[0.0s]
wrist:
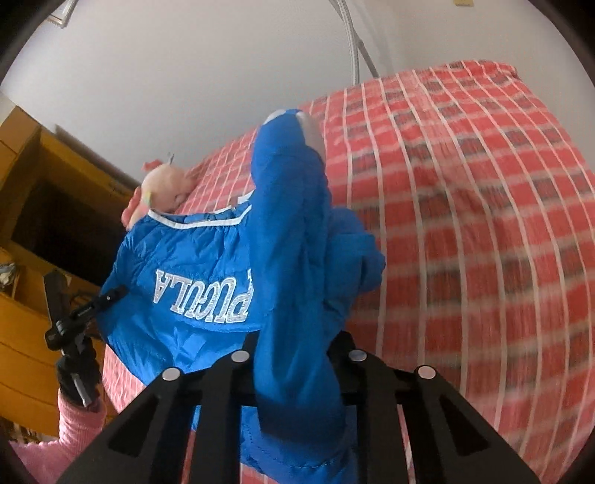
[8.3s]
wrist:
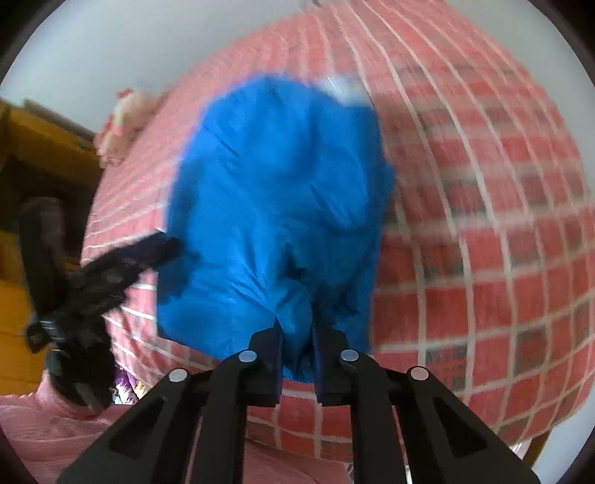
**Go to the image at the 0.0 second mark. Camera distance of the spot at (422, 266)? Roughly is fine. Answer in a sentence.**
Relative to the camera, the spot at (422, 266) sits at a depth of 23 cm.

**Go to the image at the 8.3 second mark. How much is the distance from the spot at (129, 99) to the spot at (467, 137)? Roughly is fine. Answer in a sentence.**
The segment joining the spot at (129, 99) and the spot at (467, 137) has a length of 93 cm.

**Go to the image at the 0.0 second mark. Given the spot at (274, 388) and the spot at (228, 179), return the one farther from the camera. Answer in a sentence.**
Between the spot at (228, 179) and the spot at (274, 388), the one that lies farther from the camera is the spot at (228, 179).

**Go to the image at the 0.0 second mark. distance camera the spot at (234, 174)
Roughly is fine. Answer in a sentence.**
As far as I can tell, the spot at (234, 174) is 54 cm from the camera.

